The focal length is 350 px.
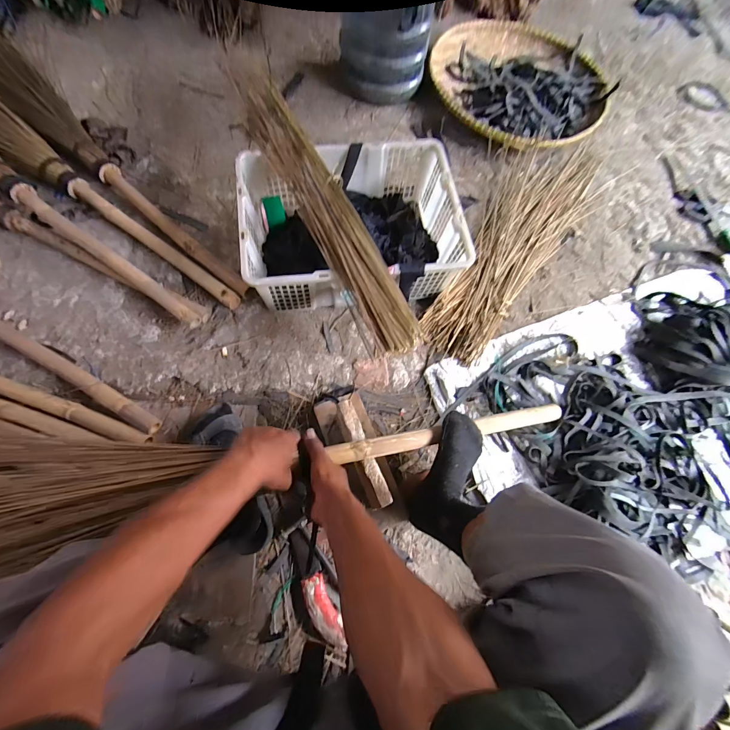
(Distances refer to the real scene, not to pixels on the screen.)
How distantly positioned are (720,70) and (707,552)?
144.8 cm

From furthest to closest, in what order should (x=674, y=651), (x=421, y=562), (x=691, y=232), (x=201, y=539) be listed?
(x=691, y=232) > (x=421, y=562) > (x=201, y=539) > (x=674, y=651)

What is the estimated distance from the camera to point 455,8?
119.3 cm

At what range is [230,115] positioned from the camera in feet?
3.408

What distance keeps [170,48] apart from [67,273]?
2.798ft

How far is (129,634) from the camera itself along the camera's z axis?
0.249 meters

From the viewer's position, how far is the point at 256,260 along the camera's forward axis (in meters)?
0.736

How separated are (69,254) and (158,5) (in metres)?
0.973

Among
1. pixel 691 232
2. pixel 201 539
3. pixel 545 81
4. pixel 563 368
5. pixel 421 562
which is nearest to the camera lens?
pixel 201 539

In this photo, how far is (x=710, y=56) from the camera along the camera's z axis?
1163 millimetres

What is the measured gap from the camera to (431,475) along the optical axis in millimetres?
607

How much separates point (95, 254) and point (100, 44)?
895 millimetres

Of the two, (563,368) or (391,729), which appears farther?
(563,368)

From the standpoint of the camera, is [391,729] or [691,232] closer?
[391,729]

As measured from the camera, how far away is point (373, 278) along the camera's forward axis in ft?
2.162

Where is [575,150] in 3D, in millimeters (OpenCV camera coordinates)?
(599, -610, 1012)

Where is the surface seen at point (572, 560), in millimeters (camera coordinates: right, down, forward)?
(182, 172, 306)

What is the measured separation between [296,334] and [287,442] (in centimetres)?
34.6

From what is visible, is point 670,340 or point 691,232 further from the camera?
point 691,232

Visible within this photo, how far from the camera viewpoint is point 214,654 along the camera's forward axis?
0.558m

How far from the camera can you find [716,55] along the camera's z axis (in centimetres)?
115.9

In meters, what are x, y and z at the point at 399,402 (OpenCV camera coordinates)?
(0.075, 0.082, 0.761)

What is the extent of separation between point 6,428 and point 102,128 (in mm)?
831
